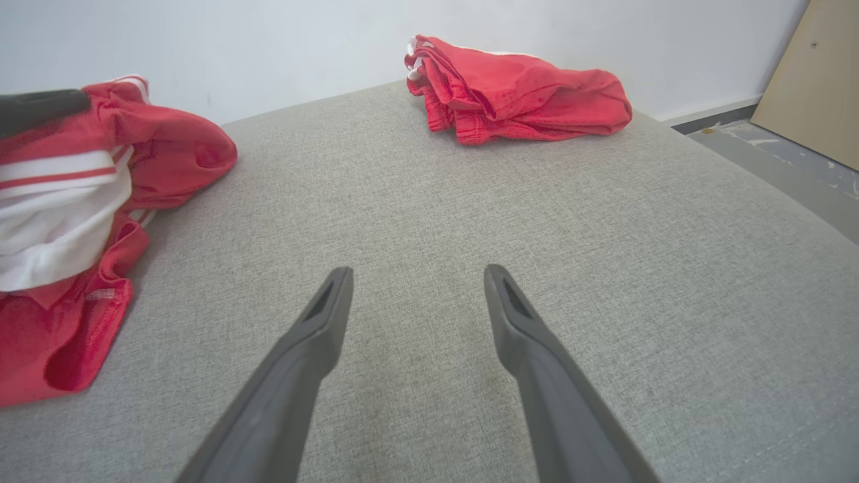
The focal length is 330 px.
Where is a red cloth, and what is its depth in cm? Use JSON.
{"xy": [496, 94], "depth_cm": 22.4}
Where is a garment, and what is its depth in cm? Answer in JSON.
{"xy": [162, 151], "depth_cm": 22.2}
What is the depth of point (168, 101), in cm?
49.6
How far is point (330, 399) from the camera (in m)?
0.145
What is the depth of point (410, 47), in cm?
31.0
